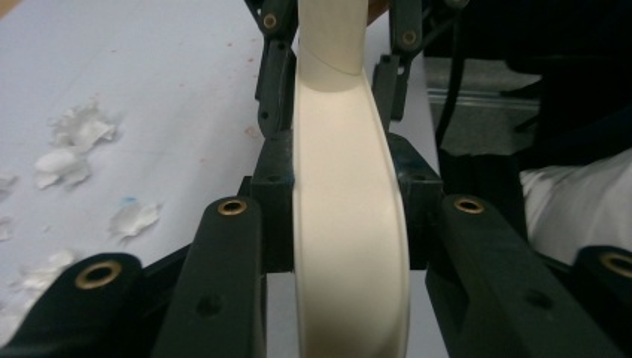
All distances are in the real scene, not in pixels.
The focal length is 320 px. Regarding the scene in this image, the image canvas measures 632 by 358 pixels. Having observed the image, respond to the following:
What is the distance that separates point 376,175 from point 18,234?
0.265 meters

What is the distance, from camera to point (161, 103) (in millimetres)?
299

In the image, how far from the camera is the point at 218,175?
249 millimetres

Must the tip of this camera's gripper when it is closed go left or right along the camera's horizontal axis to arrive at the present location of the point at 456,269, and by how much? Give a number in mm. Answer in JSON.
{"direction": "right", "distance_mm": 24}

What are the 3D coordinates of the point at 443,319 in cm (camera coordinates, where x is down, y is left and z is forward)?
(3.4, -3.0, 7.7)

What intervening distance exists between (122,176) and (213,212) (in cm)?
21.6

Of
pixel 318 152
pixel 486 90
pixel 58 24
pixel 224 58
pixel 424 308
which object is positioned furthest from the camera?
pixel 486 90

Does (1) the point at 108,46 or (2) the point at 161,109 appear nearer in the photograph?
(2) the point at 161,109

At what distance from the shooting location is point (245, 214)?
7.6cm

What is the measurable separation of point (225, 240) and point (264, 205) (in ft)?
0.059

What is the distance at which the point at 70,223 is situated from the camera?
22.8 centimetres

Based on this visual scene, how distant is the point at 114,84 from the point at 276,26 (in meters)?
0.256

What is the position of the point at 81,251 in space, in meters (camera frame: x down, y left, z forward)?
(0.048, 0.157, 0.215)

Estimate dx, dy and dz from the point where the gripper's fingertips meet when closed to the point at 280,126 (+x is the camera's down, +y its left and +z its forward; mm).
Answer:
(-18, 20, 32)

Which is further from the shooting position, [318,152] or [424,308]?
[424,308]

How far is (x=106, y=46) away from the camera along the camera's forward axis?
0.354 m

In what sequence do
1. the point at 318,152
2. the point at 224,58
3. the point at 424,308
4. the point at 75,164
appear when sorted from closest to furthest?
1. the point at 318,152
2. the point at 424,308
3. the point at 75,164
4. the point at 224,58

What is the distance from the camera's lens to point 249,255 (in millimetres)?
62

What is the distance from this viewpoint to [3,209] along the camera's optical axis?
23.5cm

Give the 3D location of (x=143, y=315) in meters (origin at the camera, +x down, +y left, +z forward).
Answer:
(0.026, 0.034, 0.063)

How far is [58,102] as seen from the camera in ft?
0.994

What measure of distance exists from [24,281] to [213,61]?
0.241 meters

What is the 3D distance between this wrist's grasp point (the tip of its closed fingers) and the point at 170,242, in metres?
0.158

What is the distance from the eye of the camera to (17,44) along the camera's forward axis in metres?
0.359

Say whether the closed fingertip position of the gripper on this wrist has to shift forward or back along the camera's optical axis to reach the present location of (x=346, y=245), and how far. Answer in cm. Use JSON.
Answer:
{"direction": "back", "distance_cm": 3.3}

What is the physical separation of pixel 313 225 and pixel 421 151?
199 millimetres

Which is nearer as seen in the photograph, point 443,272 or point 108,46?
point 443,272
